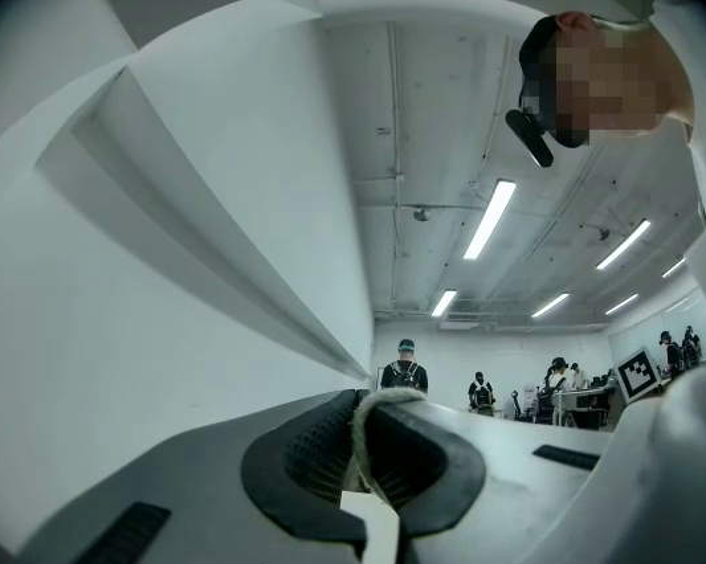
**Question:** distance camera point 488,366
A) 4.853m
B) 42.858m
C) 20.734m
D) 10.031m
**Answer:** A

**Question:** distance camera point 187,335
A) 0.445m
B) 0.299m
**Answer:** A

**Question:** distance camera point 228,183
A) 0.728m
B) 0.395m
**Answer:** B

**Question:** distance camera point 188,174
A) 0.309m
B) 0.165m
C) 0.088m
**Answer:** A

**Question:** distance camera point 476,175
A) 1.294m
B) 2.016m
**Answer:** B

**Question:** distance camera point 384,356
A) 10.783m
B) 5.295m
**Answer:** B

